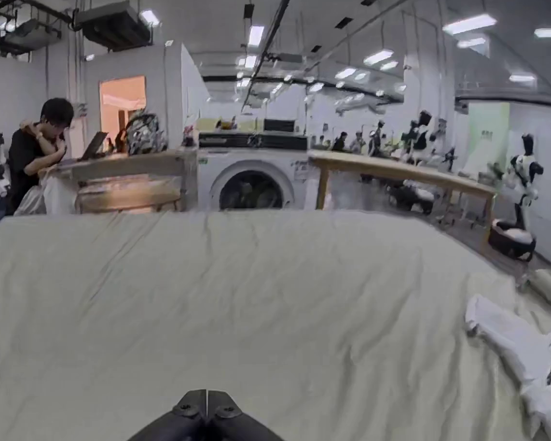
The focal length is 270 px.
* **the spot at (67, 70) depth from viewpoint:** 13.9 ft
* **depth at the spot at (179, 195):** 5.6 ft
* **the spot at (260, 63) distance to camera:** 25.2 ft
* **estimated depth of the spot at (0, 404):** 0.5 ft
